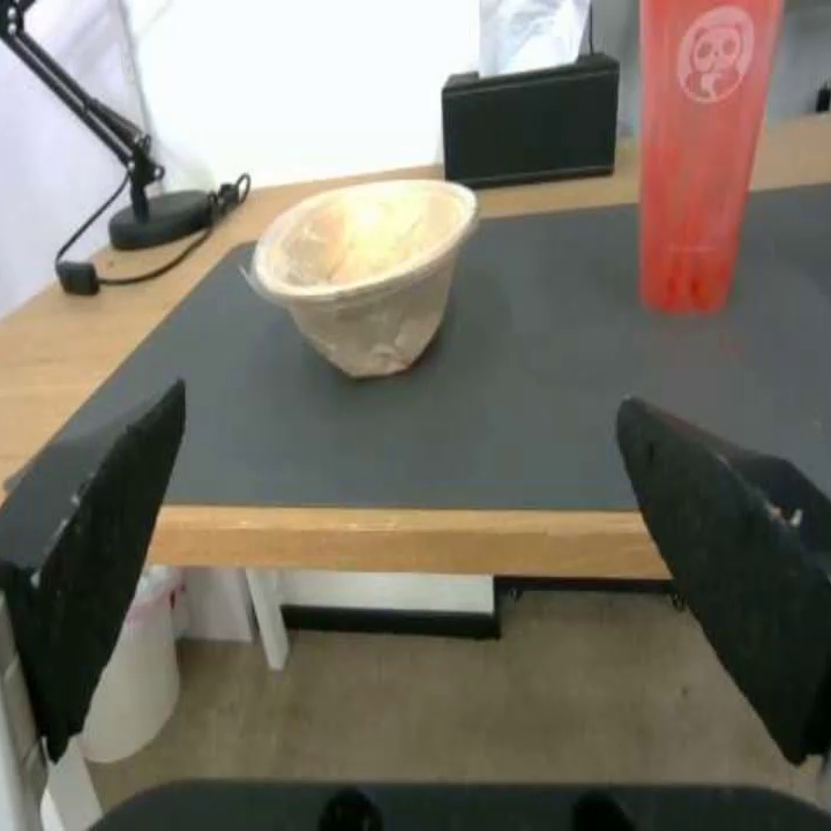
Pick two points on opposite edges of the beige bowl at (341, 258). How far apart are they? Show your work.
Actual size: about 13.4 cm
Edges: (266, 232), (447, 295)
Size in the image = sqrt((447 - 266)^2 + (295 - 232)^2) = 192 px
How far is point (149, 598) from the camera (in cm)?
103.3
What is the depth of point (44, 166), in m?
0.921
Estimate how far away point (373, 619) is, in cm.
123.0
